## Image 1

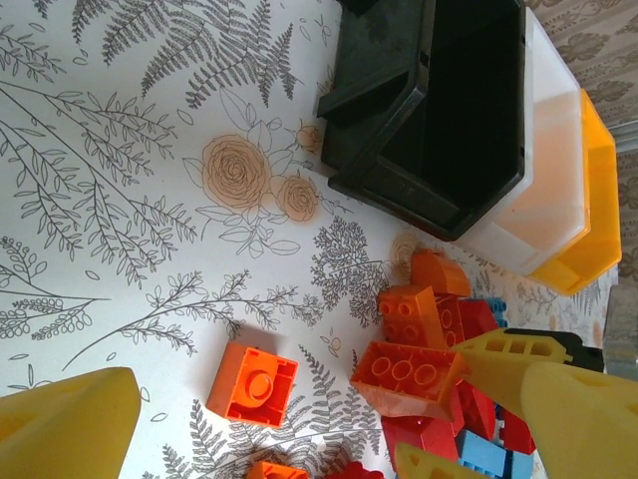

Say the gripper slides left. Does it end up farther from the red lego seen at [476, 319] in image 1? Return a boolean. true
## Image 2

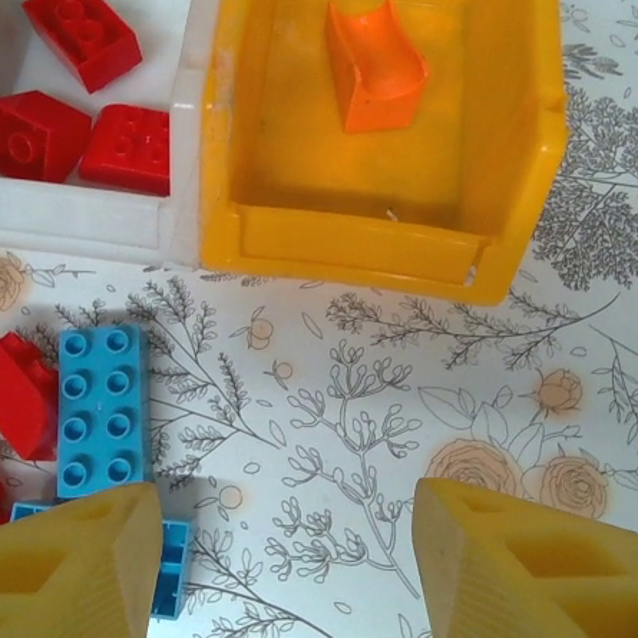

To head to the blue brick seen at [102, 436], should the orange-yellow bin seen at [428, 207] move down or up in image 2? down
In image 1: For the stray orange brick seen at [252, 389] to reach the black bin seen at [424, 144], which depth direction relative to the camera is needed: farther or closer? farther
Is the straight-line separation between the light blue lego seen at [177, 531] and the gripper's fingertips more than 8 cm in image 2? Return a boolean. true
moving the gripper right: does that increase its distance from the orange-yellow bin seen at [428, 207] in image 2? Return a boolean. false
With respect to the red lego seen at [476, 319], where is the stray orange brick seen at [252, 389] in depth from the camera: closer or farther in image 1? closer
